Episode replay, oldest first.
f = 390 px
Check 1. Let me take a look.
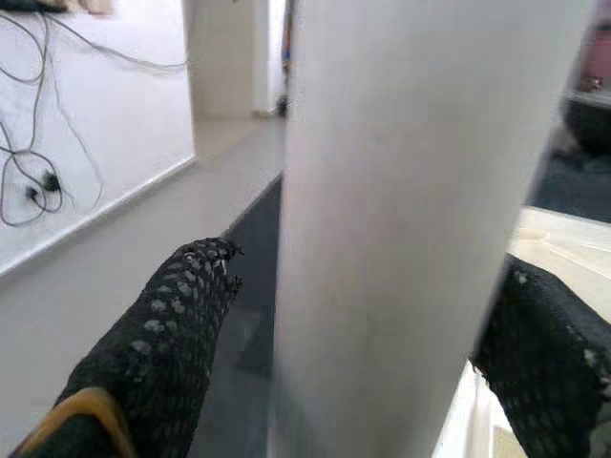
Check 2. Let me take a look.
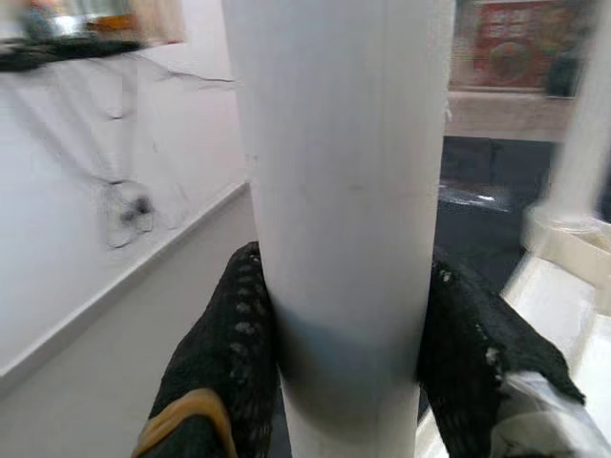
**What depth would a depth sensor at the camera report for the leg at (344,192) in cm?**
5.8 cm

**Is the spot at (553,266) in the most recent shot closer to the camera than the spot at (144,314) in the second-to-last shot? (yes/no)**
no

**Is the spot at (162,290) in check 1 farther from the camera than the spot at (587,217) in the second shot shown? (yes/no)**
no

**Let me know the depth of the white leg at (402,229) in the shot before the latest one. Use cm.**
5.5 cm

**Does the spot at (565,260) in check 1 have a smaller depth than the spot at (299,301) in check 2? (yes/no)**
no

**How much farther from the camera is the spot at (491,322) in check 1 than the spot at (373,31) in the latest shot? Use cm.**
2.4 cm

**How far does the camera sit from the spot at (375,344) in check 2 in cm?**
6.9 cm

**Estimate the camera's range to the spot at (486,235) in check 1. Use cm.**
6.1 cm

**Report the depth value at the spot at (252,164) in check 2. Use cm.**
6.6 cm

